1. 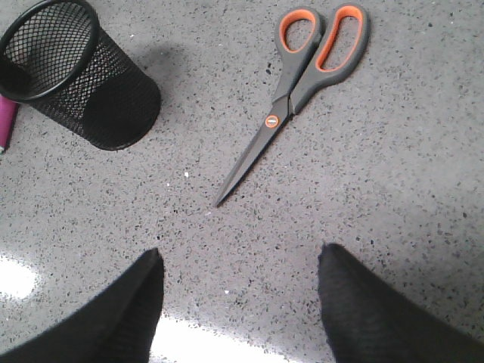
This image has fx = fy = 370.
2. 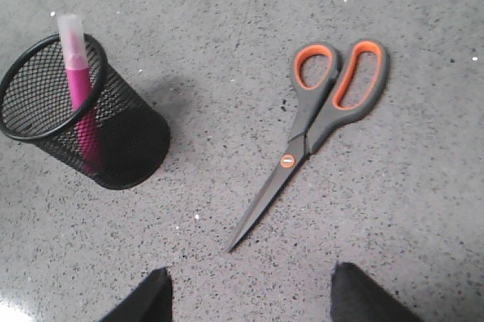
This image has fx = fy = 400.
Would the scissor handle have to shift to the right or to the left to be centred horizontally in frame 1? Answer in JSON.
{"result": "left"}
